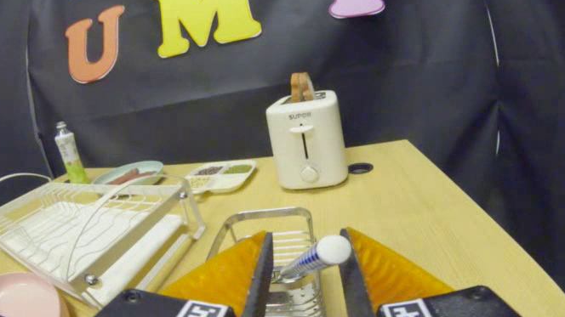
> How far does the desk at [436, 213] lie from the point of view of this shot? Tell me briefly.
298 mm, roughly.
> Depth-wise, the point at [369, 22] or the point at [255, 290]: which comes first? Answer in a sentence.
The point at [255, 290] is closest.
> what is distance between the point at [255, 290] and the desk at [436, 213]
Answer in a sentence.
I'd say 284 mm.
> how far away is the point at [349, 212] from the camera in this shot
Answer in a sentence.
That's 360 mm.
> Tell me how far into the scene the point at [456, 130] sits, measured from the camera. Tell me briefly.
Maybe 664 mm.
> What is the distance between the point at [357, 67] and the point at [369, 22], measured point to point? Tell me briefly.
152 mm
> does the point at [357, 67] exceed 500 mm in distance from the camera
Reply YES or NO.
YES
> i need the depth for the point at [172, 179]
Tell me briefly.
Around 636 mm.
